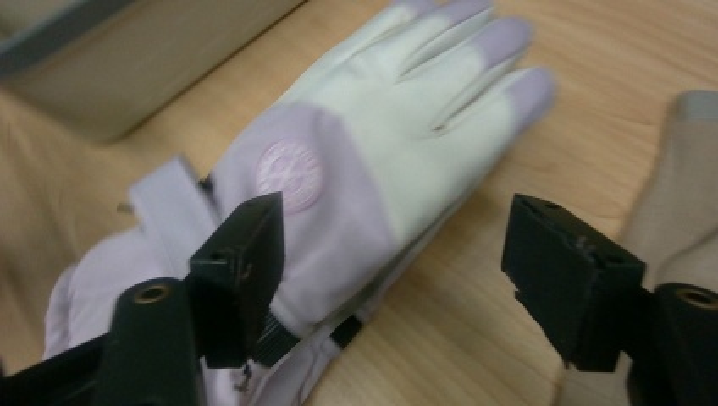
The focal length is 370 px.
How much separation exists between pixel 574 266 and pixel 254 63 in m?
0.270

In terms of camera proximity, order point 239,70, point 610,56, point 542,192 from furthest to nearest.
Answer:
point 239,70, point 610,56, point 542,192

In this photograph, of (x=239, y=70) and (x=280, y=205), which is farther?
(x=239, y=70)

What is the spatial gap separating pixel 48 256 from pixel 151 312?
23.5 centimetres

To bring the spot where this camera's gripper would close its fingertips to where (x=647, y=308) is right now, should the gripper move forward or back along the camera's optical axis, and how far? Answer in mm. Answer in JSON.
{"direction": "back", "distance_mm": 47}

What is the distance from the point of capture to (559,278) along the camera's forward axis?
7.6cm

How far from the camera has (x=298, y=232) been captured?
148mm

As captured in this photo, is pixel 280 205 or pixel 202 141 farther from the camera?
pixel 202 141

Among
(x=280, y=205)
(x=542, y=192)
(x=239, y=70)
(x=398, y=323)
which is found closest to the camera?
(x=280, y=205)

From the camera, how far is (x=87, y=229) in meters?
0.237

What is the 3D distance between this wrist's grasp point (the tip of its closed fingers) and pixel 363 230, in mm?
41

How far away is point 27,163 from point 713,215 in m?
0.433

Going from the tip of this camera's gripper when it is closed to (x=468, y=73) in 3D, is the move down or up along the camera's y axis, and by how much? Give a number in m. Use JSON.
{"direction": "up", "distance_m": 0.062}

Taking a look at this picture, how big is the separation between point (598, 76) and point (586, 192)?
3.39 inches

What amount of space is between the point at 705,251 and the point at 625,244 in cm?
3.5

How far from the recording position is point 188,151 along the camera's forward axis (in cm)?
25.3

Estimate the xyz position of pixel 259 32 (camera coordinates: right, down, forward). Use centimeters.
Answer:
(-7.8, -13.5, 29.1)

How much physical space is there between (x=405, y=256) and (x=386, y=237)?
0.157ft

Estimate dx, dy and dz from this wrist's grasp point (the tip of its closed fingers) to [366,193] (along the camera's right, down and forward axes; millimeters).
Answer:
(-5, -10, 43)

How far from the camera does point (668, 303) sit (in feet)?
0.201

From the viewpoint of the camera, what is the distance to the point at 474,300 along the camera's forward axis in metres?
0.187

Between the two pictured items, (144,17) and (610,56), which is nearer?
(144,17)

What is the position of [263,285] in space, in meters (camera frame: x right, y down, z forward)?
(-0.022, 0.019, 0.084)

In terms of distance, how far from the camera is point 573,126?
223 millimetres

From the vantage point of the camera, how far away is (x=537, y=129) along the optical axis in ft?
0.739

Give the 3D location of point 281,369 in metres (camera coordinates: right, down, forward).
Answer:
(-0.036, 0.079, 0.172)

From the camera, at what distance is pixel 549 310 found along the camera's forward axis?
80 millimetres
